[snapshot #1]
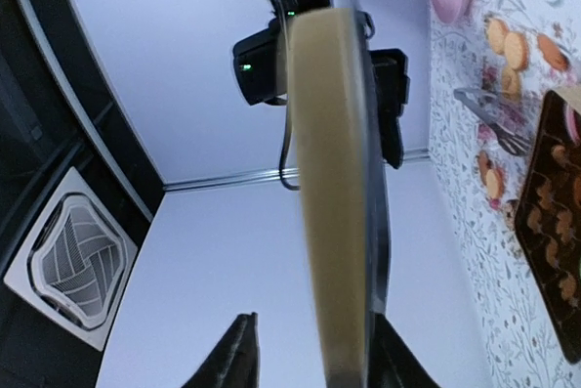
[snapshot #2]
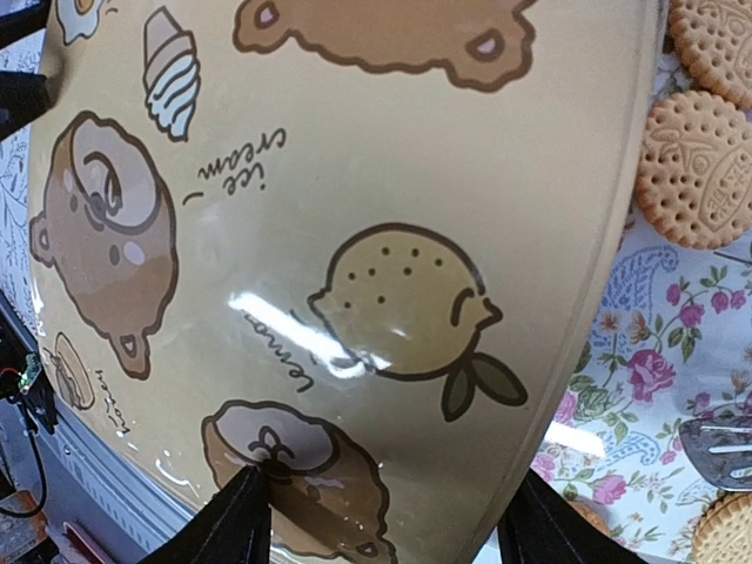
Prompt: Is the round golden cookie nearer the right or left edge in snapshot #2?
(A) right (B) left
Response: (A) right

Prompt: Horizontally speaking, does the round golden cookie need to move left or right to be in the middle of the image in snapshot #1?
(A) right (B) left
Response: (B) left

